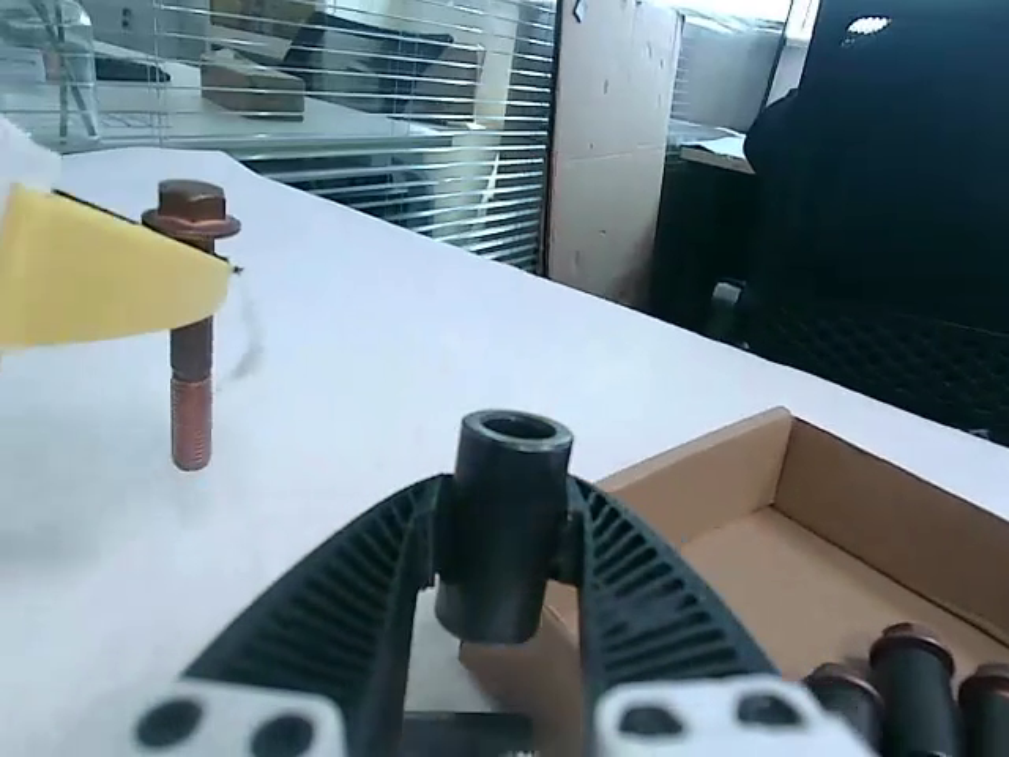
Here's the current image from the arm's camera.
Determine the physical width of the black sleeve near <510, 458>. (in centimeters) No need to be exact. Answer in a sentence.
The span of the black sleeve near <510, 458> from edge to edge is 2 centimeters.
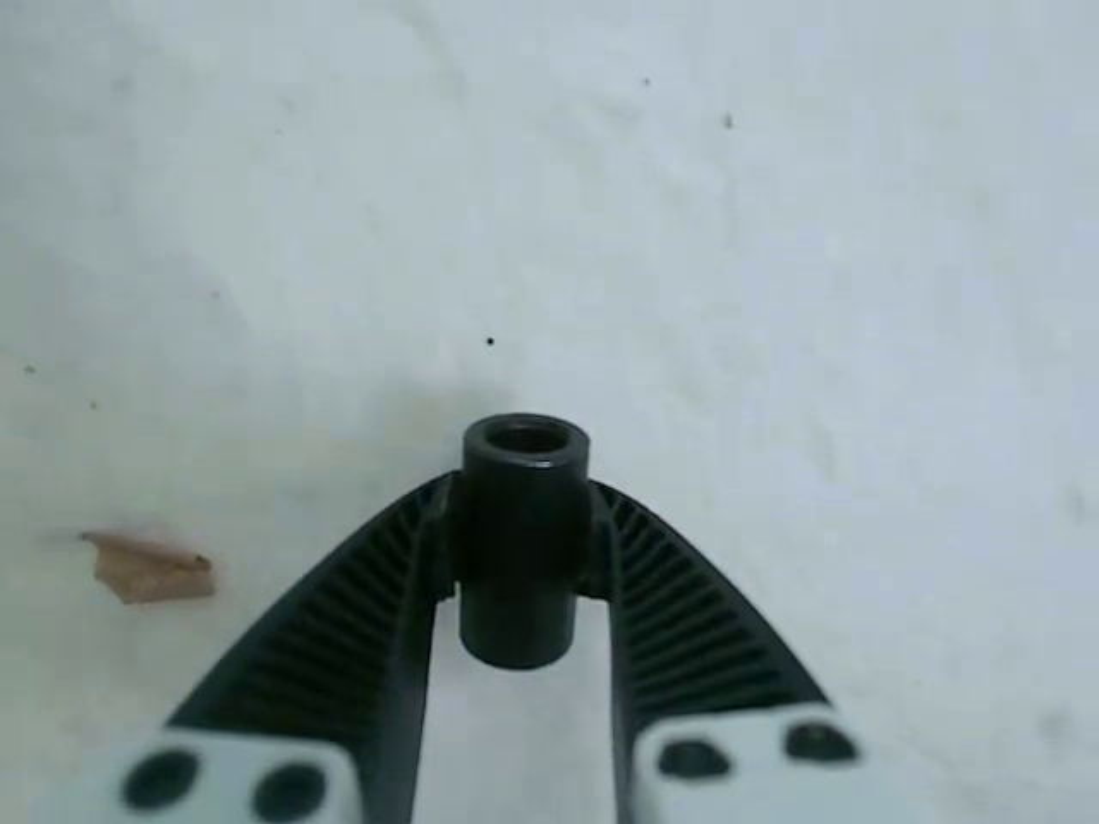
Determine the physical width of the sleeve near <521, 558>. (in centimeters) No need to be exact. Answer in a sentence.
The span of the sleeve near <521, 558> from edge to edge is 2 centimeters.
